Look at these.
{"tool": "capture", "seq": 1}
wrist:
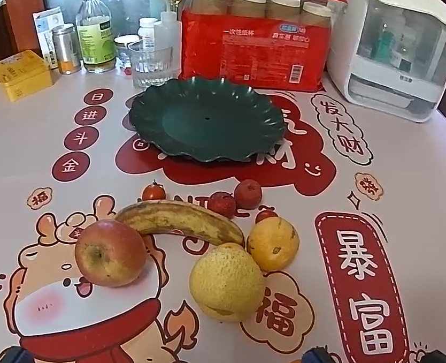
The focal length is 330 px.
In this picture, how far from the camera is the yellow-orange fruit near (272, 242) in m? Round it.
0.31
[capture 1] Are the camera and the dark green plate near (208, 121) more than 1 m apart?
no
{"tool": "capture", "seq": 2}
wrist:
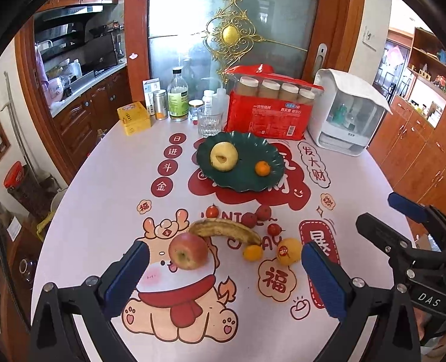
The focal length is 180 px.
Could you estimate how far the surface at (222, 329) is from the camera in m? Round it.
0.23
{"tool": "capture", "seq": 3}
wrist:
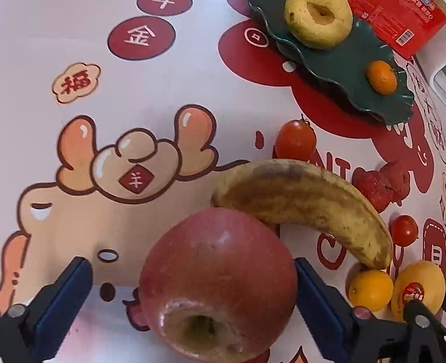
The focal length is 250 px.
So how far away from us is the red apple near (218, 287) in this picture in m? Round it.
0.07
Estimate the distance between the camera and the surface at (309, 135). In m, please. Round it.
0.15
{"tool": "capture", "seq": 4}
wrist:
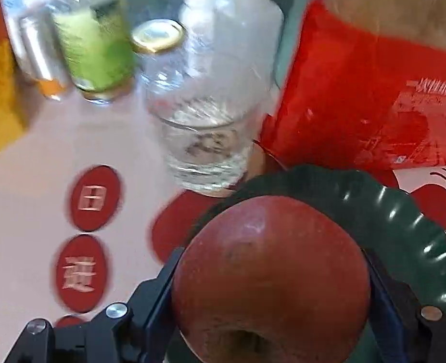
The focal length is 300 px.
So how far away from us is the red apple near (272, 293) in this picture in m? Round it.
0.07
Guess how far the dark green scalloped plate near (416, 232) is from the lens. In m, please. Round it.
0.21
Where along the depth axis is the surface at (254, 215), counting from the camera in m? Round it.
0.09
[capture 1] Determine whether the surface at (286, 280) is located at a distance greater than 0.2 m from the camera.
yes
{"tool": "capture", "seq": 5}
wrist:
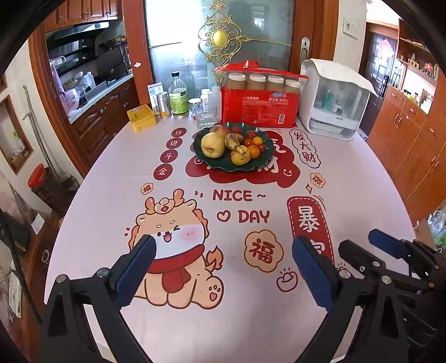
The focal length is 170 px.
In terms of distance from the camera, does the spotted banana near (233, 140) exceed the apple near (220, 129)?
no
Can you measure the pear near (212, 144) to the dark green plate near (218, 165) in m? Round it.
0.06
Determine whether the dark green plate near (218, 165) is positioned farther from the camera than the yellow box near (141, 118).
no
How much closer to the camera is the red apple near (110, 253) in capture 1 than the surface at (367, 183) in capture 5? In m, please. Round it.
0.15
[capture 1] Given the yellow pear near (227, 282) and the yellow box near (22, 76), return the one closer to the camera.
yellow pear
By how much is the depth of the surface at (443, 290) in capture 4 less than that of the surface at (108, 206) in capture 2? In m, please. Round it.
0.19
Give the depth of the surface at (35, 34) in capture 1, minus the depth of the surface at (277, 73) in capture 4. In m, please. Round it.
0.35
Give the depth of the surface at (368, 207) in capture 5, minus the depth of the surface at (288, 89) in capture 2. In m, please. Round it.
-0.11
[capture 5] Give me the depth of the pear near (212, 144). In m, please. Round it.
0.43
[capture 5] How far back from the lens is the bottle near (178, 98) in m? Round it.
0.58
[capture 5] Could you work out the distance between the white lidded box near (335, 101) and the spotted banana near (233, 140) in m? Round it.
0.44
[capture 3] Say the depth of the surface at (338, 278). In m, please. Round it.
0.15
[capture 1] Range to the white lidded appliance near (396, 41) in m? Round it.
0.56
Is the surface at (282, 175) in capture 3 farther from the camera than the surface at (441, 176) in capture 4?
no
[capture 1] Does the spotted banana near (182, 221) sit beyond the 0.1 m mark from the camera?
yes
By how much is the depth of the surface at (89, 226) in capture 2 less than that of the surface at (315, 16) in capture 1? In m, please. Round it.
0.22
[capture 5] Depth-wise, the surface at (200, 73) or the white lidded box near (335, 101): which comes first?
white lidded box near (335, 101)
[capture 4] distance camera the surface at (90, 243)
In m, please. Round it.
0.22
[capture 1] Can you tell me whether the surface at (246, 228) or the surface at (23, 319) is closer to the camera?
surface at (23, 319)
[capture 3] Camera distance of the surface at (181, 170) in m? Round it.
0.14
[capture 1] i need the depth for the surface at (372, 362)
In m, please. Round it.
0.28
